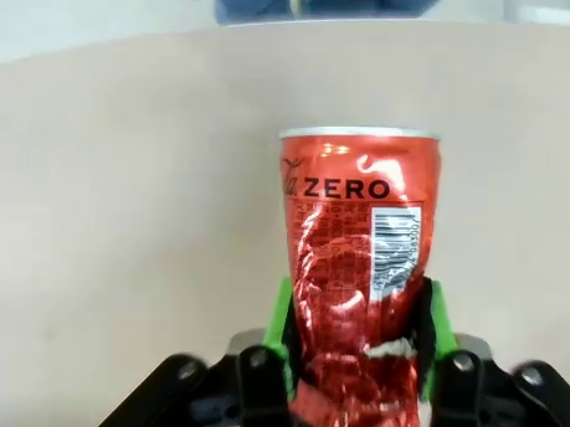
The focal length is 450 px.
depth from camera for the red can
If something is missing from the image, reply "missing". 12.5 cm
